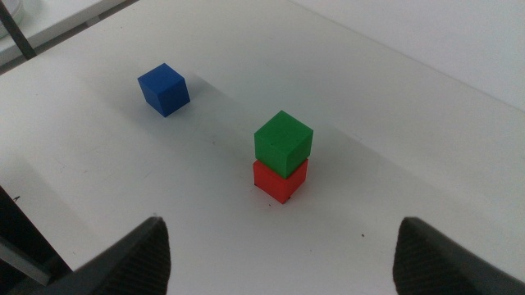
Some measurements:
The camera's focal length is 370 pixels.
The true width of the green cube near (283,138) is 2.6 in.
